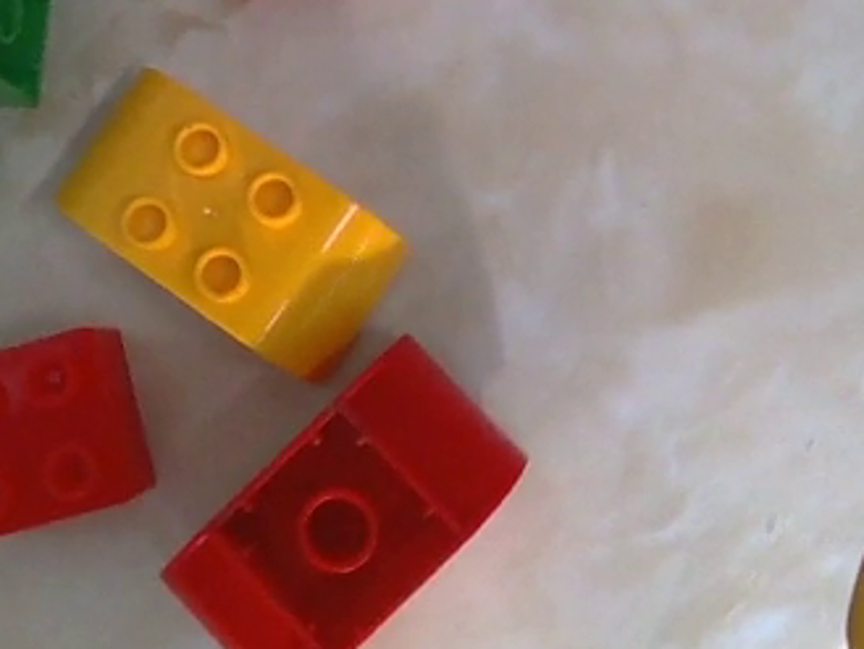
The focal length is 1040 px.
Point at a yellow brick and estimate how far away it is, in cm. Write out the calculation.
Pixel: (229, 224)
Endpoints: (95, 134), (366, 319)
Size in pixels = √((366 − 95)² + (319 − 134)²) = 328 px
Physical size ≈ 6.1 cm
Depth = focal length × physical size ÷ size in pixels = 1040 × 6.1 ÷ 328 = 19.3 cm
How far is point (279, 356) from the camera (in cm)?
18.3
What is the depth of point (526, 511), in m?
0.192
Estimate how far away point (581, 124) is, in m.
0.201
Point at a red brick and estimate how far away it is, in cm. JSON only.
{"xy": [342, 524], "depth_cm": 17.5}
